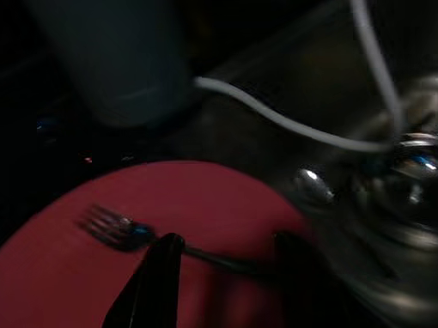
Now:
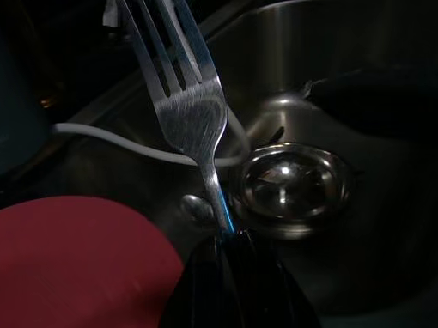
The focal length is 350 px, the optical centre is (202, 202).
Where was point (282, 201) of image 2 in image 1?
[416, 201]
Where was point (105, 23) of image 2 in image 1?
out of view
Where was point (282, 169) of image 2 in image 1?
[427, 164]
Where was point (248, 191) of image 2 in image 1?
[377, 180]
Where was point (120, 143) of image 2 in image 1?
[255, 106]
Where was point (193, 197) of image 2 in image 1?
[311, 174]
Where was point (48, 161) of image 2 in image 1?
[184, 115]
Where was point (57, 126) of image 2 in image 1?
[199, 80]
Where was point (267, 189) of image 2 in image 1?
[401, 183]
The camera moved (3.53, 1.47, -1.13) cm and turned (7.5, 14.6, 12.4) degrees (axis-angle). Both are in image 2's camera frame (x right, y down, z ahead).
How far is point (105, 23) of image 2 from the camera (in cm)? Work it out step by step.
In image 1: out of view, so can't triangulate
Estimated depth ≈ 43.3 cm
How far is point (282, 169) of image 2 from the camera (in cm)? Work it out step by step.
In image 1: (427, 164)
Lens distortion: small
With the camera's turn undone = (427, 164) rotated by (-7.5, -14.6, -12.4) degrees = (309, 179)
Shift in x = 309 - 282 = 27 px
Pixels from centre = 309 - 202 = 107 px
Depth = (focal length * move right - pixels from centre * move ahead) / shift = (350 * 3.53 - 107 * (-1.13)) / 27 = (1235.5 - (-120.91)) / 27 = 1356.41 / 27 = 50.2 cm
